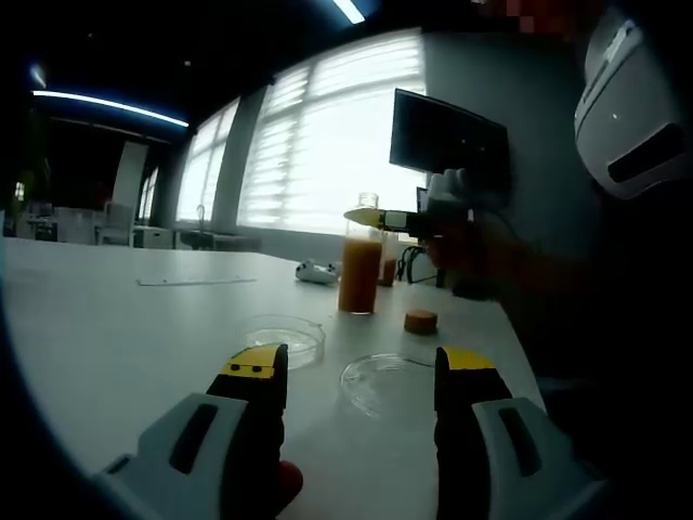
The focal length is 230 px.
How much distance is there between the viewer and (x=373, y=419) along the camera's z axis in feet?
0.450

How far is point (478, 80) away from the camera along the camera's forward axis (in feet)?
3.317

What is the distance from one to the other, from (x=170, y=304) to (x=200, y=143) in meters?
4.000

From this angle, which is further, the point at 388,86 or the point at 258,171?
the point at 258,171

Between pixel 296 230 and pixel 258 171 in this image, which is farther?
pixel 258 171

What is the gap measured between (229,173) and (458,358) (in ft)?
9.182

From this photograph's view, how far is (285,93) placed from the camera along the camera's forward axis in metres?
1.915

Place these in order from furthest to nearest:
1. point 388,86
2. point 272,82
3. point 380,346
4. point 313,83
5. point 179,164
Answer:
point 179,164, point 272,82, point 313,83, point 388,86, point 380,346

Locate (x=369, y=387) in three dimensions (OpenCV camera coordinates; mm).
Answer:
(14, 125, 187)

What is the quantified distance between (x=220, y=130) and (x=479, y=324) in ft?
11.993

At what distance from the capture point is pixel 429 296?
614mm

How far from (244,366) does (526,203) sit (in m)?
1.271

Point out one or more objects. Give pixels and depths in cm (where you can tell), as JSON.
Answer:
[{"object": "uncovered Petri dish", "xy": [384, 381], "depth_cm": 19.7}, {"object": "desk", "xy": [108, 325]}]

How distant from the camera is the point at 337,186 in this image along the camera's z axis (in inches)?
60.62

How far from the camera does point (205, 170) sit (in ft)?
8.784

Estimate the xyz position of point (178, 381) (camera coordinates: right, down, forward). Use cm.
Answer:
(-15.7, 11.5, 13.3)

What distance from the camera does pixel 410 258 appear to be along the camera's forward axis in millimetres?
840

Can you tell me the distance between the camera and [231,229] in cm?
213.4
